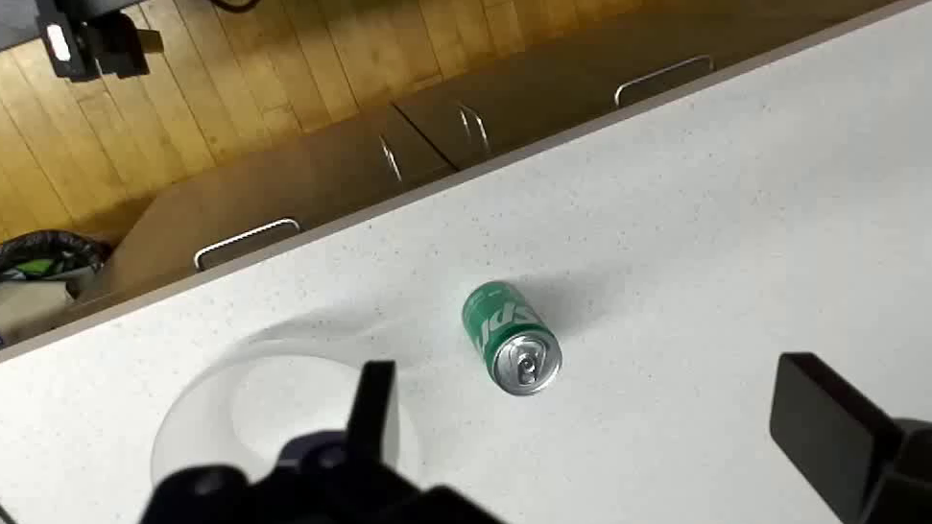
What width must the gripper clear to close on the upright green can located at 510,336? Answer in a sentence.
Edge to edge, the upright green can located at 510,336 spans 5.6 centimetres.
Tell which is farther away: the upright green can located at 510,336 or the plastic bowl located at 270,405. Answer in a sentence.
Of the upright green can located at 510,336 and the plastic bowl located at 270,405, the more distant from the viewpoint is the plastic bowl.
